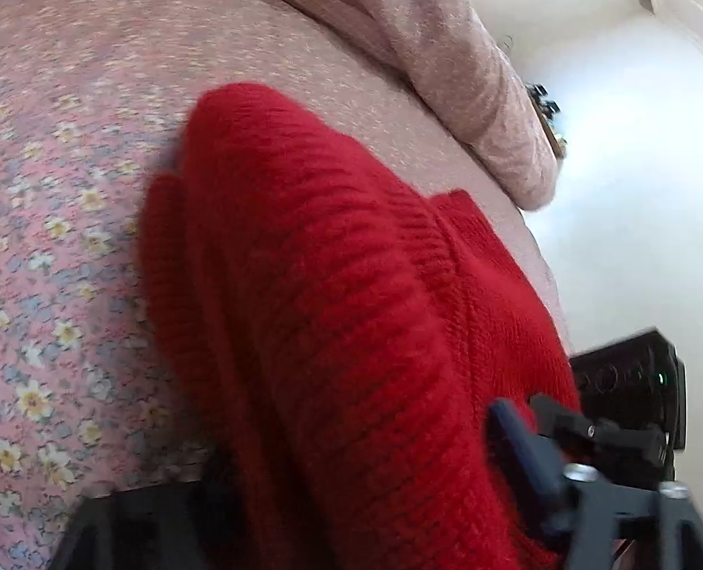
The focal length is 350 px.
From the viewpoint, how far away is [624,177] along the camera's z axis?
148.5 cm

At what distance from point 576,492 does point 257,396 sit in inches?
3.02

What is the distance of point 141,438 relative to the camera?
0.081 metres

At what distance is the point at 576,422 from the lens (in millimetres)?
130

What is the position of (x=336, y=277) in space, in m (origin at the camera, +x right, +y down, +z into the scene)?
(-0.003, -0.001, 0.064)

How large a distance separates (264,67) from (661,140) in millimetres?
2311

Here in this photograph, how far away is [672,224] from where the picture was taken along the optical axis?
1248 mm

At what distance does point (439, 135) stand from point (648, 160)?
186.6 cm

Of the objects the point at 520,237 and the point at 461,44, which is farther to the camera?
the point at 520,237

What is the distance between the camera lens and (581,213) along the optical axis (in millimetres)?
1643

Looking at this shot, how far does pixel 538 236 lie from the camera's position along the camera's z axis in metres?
1.805

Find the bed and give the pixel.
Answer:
(20, 272)

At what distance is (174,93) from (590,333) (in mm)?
1900

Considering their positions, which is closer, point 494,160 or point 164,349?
point 164,349

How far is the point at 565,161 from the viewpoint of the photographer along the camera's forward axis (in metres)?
1.764

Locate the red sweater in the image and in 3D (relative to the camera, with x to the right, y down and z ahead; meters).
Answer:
(332, 329), at (-0.003, 0.008, 0.061)

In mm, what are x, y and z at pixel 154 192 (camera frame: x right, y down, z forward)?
(-74, -35, 112)

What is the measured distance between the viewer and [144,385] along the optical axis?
0.090 m

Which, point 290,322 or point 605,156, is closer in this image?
point 290,322
